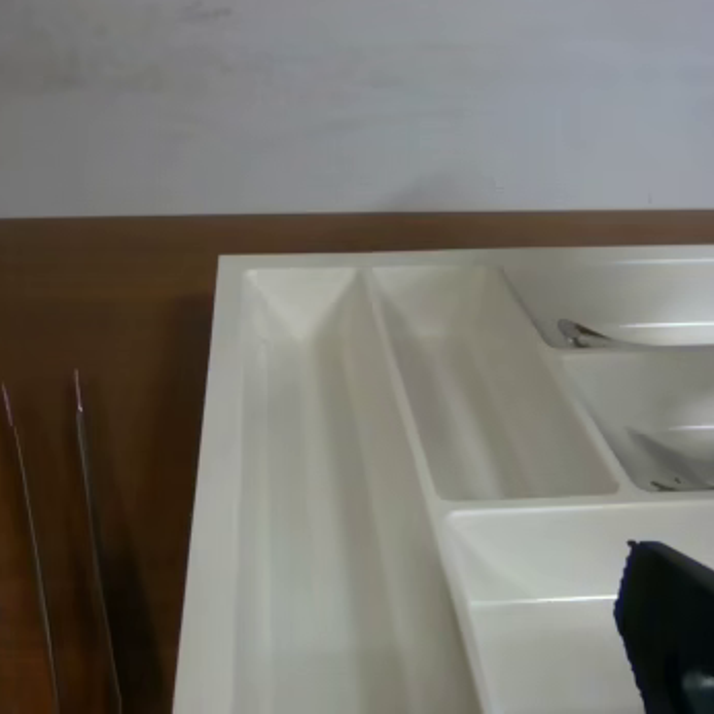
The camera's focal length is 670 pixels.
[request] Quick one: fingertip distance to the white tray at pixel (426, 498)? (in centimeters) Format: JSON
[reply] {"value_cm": 17.7}
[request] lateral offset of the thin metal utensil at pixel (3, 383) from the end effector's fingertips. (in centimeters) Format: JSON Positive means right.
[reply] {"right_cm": -18.3}
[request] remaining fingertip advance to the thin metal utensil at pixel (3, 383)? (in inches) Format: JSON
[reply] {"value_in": 10.9}
